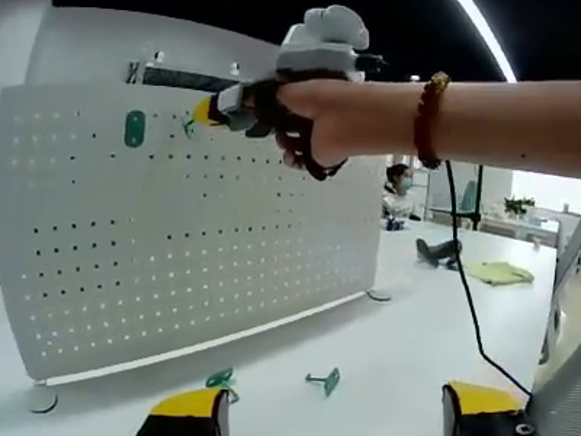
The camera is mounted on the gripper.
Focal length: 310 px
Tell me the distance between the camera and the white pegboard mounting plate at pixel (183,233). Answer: about 0.397 metres
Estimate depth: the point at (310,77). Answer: about 0.237 metres
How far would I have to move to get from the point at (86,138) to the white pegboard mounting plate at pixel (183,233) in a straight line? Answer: about 0.182 metres
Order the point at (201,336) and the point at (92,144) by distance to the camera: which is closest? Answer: the point at (92,144)
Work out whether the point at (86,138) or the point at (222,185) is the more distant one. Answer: the point at (222,185)
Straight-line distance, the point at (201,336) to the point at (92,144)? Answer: about 0.311 metres
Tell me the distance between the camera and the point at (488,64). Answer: about 3.306 metres
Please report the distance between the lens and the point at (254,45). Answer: about 2.968 metres
